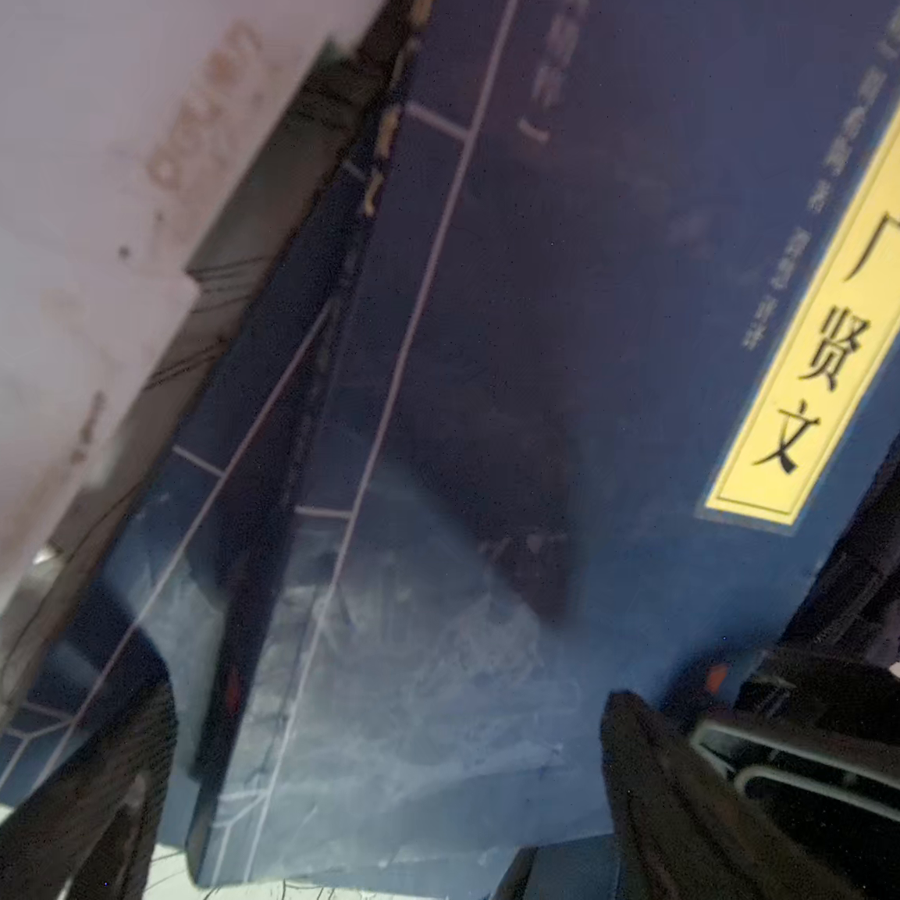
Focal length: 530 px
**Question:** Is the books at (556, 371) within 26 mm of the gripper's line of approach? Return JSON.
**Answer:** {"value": false}

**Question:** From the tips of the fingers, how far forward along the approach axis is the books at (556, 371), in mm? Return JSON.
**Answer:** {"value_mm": 12}

